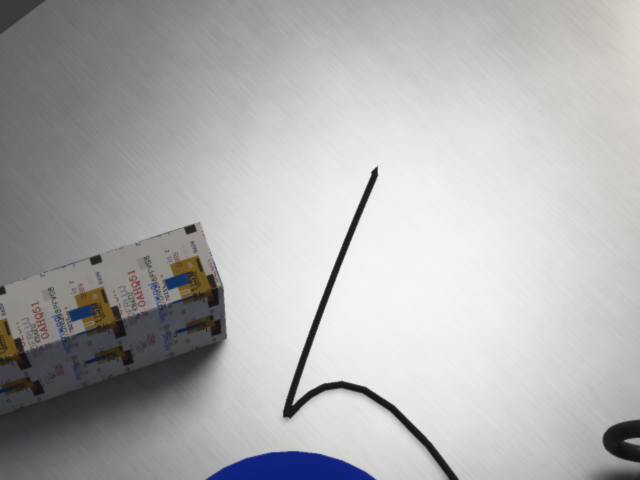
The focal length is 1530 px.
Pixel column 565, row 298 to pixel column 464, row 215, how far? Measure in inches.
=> 3.2 inches
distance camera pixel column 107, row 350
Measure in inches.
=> 33.7 inches
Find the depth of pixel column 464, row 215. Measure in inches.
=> 37.5 inches
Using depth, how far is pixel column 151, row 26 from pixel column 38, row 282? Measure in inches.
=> 9.3 inches
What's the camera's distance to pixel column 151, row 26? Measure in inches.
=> 39.0 inches
